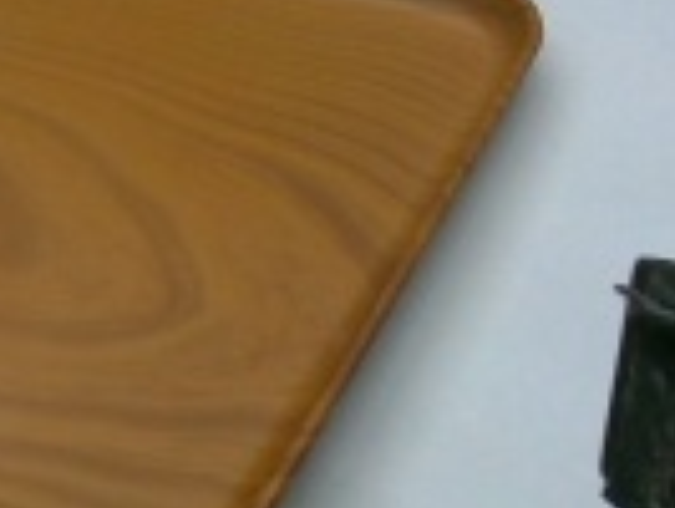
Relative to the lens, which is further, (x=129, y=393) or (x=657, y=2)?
(x=657, y=2)

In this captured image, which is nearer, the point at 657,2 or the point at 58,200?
the point at 58,200

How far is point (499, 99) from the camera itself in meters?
0.253

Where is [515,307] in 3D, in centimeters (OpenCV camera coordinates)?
(3.2, 1.0, 22.1)

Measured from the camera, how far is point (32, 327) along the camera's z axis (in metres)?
0.202

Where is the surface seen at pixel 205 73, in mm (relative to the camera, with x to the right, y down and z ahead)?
(-33, -44, 270)

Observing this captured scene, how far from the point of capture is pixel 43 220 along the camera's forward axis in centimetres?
22.5

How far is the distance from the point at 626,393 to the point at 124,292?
127mm

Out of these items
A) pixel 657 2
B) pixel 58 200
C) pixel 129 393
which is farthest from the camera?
pixel 657 2

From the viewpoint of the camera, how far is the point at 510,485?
0.622ft

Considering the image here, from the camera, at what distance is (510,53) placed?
279mm

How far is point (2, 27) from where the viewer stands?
28.2 centimetres

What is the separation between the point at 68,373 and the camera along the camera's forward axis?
194 millimetres

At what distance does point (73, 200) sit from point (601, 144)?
0.118 metres

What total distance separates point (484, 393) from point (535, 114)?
0.089 meters

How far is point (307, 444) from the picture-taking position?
0.176 meters

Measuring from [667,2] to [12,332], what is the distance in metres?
0.199

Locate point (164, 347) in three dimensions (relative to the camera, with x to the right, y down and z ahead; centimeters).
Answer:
(-3.2, 1.7, 20.1)

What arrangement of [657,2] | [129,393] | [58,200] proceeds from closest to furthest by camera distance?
[129,393], [58,200], [657,2]

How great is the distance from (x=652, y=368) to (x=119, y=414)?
0.111 meters

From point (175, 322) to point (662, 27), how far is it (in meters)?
0.161

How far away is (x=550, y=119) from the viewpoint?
0.268 m
